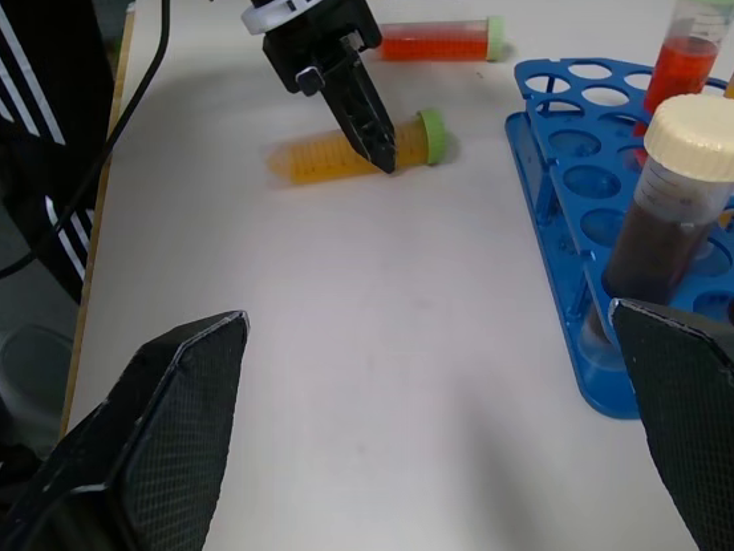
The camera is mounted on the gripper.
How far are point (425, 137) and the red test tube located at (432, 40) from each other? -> I'd say 15.2 centimetres.
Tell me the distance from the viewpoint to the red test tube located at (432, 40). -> Looks like 43.9 centimetres.
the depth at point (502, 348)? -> Point (502, 348) sits about 24.3 centimetres away.
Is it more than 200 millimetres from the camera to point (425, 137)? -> yes
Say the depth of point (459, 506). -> I'd estimate 19.4 centimetres.
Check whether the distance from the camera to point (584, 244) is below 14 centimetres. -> no
